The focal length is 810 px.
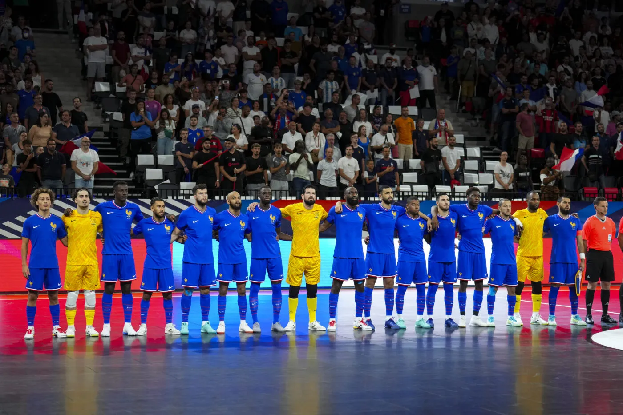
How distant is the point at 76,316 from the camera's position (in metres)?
14.8

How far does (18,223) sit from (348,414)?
38.7 ft

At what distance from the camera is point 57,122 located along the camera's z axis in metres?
22.4

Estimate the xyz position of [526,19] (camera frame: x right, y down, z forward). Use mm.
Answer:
(7839, -6856, 29578)

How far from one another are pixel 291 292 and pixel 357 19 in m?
16.4

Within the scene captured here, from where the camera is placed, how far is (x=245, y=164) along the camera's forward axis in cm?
1948

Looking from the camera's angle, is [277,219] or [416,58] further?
[416,58]

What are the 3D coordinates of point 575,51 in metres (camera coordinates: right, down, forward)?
(9.56, -5.64, 29.31)

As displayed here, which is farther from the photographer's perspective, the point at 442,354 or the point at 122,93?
the point at 122,93

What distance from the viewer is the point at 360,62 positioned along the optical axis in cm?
2572

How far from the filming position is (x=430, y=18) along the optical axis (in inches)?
1169

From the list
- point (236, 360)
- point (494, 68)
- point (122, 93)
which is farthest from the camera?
point (494, 68)

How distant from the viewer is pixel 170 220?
12.9 m

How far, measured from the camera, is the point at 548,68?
94.8 feet

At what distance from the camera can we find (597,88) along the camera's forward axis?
27719 mm

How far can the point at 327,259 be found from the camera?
19.7 m

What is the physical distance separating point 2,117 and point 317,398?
14.8 metres

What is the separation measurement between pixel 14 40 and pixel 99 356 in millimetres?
15213

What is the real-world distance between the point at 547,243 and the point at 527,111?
5.97 meters

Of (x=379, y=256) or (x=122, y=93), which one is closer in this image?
(x=379, y=256)

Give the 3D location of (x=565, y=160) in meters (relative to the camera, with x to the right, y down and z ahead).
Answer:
(6.98, -1.30, 22.28)

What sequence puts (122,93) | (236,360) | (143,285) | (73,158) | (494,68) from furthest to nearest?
(494,68)
(122,93)
(73,158)
(143,285)
(236,360)

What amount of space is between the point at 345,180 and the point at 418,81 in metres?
7.05
